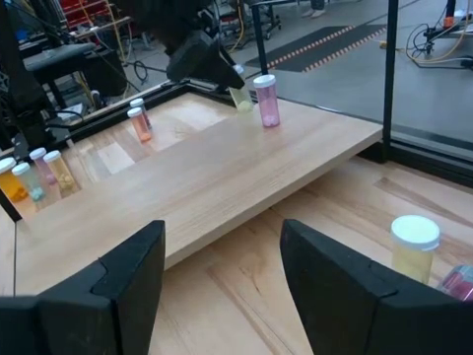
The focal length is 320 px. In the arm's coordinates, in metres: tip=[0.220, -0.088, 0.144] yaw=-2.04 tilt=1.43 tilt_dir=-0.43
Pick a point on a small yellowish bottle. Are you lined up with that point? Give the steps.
Small yellowish bottle: pixel (241, 97)
Spot straight below the gripper: below the picture
Error right in the picture ~ 0.036 m
Error up in the picture ~ 0.354 m
Picture right, in the arm's axes = (cos(yaw), sin(yaw)) = (cos(-2.04), sin(-2.04)) = (-0.452, -0.892)
Picture up, in the arm's axes = (-sin(yaw), cos(yaw)) = (0.892, -0.452)
Move = error right * picture right + error up * picture up = 0.036 * (-0.452, -0.892) + 0.354 * (0.892, -0.452) = (0.299, -0.192) m
New position = tip + move = (0.220, -0.088) + (0.299, -0.192) = (0.519, -0.280) m
Distance to move = sqrt(0.299**2 + (-0.192)**2) = 0.355 m
Lined up (within 0.02 m)? 0.355 >= 0.02, so no
